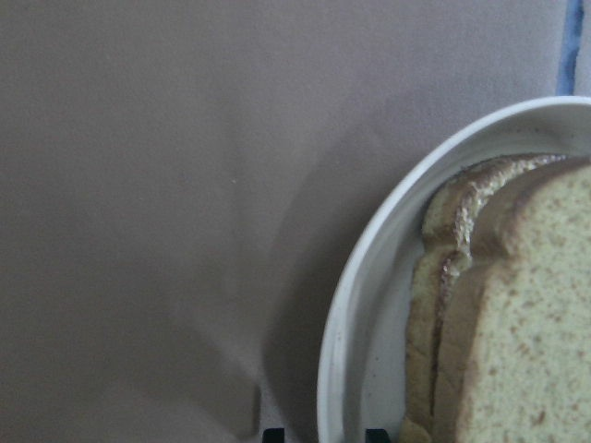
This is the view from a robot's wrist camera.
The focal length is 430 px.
Input: At what distance from the camera does point <472, 377> appear?
Output: 4.9 inches
Input: Estimate depth: point <323, 149>.
Output: 6.2 inches
Input: Tell me the distance from the camera to point <539, 87>.
Output: 7.2 inches
Input: What depth would a depth sensor at the camera report for point <219, 343>?
Output: 6.1 inches
